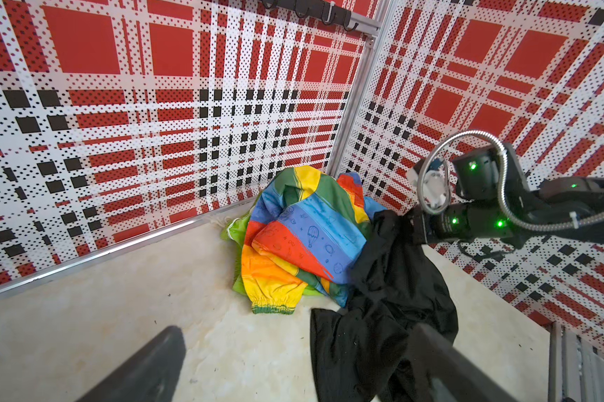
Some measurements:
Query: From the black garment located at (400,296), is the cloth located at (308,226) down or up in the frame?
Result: up
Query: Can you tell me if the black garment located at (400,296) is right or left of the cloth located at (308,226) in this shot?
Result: right
